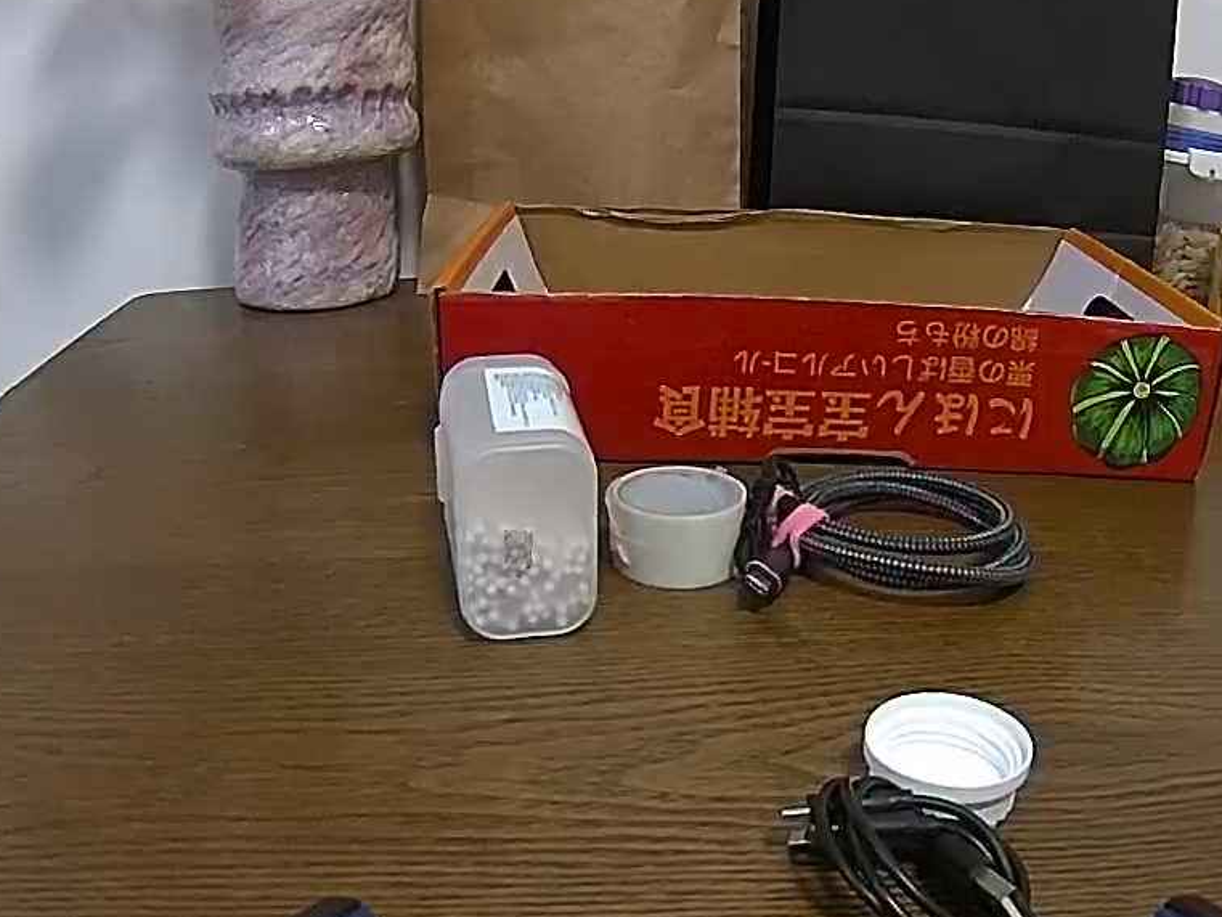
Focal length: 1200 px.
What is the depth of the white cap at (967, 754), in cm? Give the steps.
Physical size ≈ 4.3 cm
Opposite edges: (869, 714), (1028, 779)
Size in pixels = √((1028 − 869)² + (779 − 714)²) = 172 px
Depth = focal length × physical size / size in pixels = 1200 × 4.3 / 172 = 30.0 cm
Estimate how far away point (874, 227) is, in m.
0.656
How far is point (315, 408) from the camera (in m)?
0.528
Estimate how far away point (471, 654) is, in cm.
34.2
